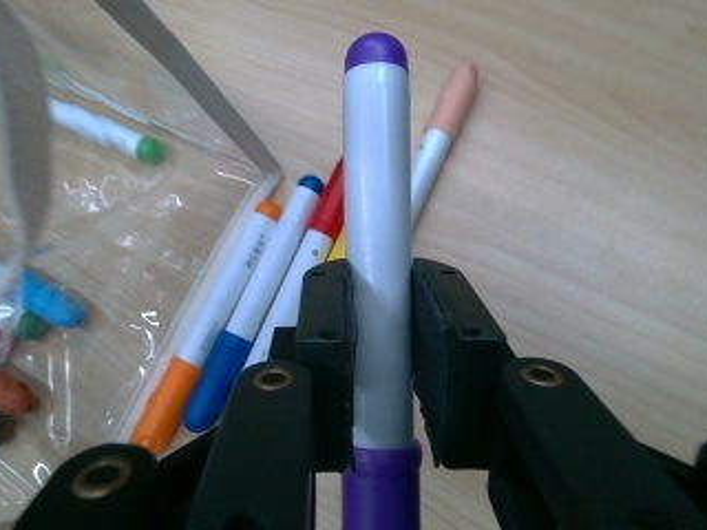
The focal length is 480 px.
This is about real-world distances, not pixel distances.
The Euclidean distance from pixel (250, 387) to pixel (38, 478) measures 22.5 cm.
Of pixel (275, 473) and pixel (635, 248), the more remote from the camera is pixel (635, 248).
The distance from the camera to pixel (250, 387) is 6.9 cm.
From the camera's viewpoint, the closer of pixel (38, 478) and pixel (252, 400) is pixel (252, 400).
The depth of pixel (239, 32) is 29.9 cm.
